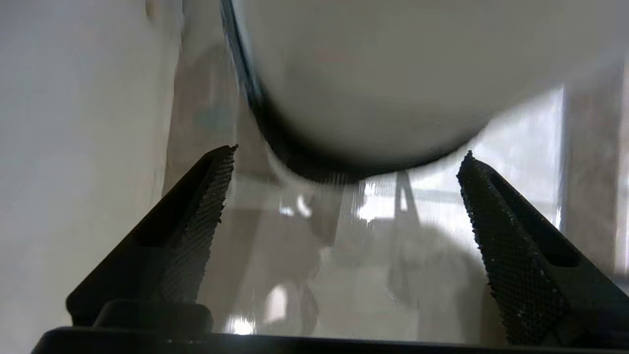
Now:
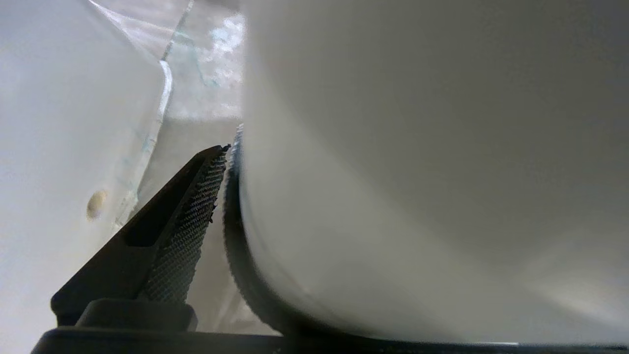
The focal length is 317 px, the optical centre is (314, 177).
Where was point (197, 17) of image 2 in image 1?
out of view
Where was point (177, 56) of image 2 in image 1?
out of view
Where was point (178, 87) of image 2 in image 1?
out of view
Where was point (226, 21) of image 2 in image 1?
out of view
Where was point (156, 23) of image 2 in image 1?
out of view
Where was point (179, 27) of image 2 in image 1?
out of view
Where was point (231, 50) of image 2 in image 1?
out of view
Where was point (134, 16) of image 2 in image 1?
out of view
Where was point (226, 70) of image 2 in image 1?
out of view
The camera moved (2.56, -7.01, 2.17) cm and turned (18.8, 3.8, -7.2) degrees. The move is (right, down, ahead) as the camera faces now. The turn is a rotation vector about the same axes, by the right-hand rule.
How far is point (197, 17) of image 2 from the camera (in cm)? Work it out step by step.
Same point in image 1: out of view, so can't triangulate
Depth by eye ≈ 31.1 cm
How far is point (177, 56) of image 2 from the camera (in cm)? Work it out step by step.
Same point in image 1: out of view, so can't triangulate
Depth by eye ≈ 29.4 cm
